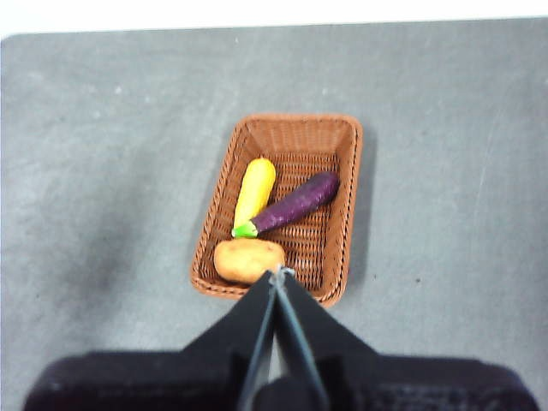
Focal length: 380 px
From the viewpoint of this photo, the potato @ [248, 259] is 18.6 in away.
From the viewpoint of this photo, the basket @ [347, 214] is 19.3 in away.
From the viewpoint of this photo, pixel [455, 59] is 26.6 in away.
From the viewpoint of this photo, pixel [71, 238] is 24.3 in away.
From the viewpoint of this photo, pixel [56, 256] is 23.8 in away.
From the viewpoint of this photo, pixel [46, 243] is 24.4 in away.
